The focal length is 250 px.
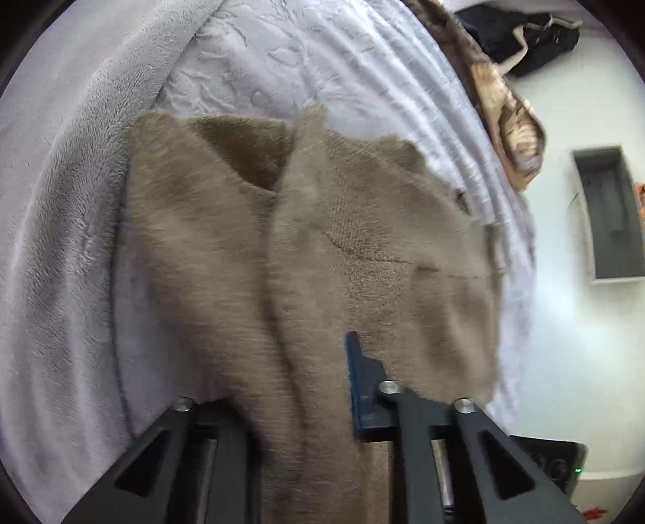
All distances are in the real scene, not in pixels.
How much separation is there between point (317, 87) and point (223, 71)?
6.7 centimetres

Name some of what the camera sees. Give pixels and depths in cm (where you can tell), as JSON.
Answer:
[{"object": "taupe knit garment", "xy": [363, 241], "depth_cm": 15.2}, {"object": "grey open box", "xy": [608, 213]}, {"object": "pale quilted bedspread", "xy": [281, 60]}]

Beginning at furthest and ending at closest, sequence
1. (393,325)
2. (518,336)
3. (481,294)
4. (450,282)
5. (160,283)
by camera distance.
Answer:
(518,336)
(481,294)
(450,282)
(393,325)
(160,283)

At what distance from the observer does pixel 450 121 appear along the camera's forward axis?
0.834 ft

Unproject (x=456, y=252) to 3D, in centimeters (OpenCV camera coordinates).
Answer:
(13.6, -2.3, 23.0)

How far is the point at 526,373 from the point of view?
0.52m

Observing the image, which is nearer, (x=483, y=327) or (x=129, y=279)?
(x=129, y=279)

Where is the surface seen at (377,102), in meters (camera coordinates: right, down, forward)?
(0.045, -0.148, 0.173)

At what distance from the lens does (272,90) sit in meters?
0.12

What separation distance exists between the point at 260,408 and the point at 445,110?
36.5 cm

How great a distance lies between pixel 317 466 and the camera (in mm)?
67

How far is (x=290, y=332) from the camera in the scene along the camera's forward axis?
0.08 m

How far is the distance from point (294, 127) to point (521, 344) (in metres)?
0.66

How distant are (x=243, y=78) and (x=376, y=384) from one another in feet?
0.55

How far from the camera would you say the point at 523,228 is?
460 millimetres

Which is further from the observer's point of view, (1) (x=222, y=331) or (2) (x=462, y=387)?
(2) (x=462, y=387)

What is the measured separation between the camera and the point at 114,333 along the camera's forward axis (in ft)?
0.25

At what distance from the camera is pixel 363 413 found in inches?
2.78
